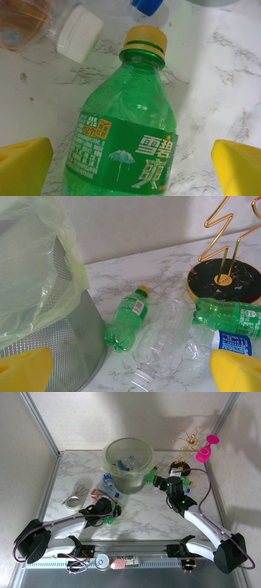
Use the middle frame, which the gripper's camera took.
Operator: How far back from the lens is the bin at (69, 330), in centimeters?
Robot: Roughly 21.8 cm.
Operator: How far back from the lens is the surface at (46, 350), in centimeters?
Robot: Roughly 8.8 cm.
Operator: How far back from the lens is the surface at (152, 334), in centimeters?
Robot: Roughly 30.0 cm.
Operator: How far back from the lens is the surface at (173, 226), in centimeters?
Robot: Roughly 48.0 cm.
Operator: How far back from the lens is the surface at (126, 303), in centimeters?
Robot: Roughly 32.8 cm.
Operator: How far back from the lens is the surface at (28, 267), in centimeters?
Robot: Roughly 11.4 cm.
